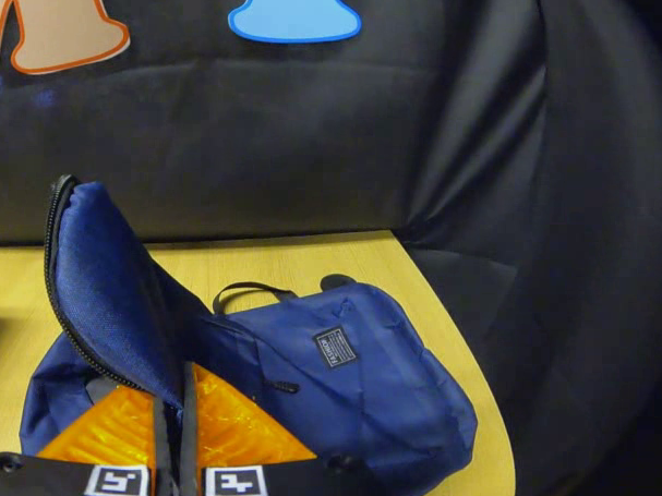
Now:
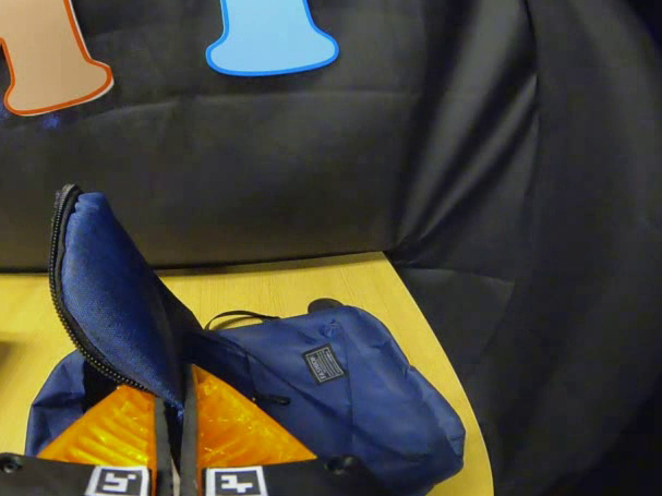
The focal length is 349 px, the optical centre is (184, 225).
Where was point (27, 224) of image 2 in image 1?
[27, 191]
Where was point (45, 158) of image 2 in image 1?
[50, 120]
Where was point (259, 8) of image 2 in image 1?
out of view
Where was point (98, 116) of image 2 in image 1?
[111, 75]
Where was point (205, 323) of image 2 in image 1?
[213, 299]
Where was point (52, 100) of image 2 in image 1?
[63, 59]
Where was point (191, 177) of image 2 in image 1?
[205, 143]
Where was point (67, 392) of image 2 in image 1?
[70, 364]
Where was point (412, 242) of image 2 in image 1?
[421, 222]
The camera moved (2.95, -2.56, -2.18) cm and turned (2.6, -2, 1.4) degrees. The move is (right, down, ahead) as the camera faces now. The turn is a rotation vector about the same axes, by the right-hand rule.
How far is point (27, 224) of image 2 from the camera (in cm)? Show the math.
Match in image 1: (27, 191)
Lens distortion: too large to triangulate
Estimated depth ~ 52.6 cm
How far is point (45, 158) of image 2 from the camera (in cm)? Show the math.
Match in image 1: (50, 120)
Lens distortion: too large to triangulate
Estimated depth ~ 44.6 cm
